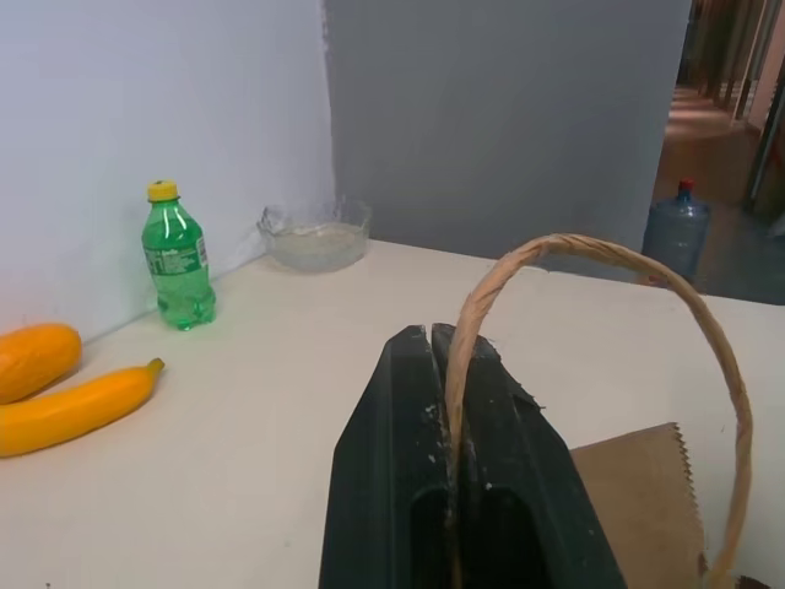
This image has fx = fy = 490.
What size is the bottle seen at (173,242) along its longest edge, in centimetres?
16.0 centimetres
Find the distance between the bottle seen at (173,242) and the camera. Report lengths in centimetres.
49.5 centimetres
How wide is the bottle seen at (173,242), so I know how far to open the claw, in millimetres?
57 millimetres
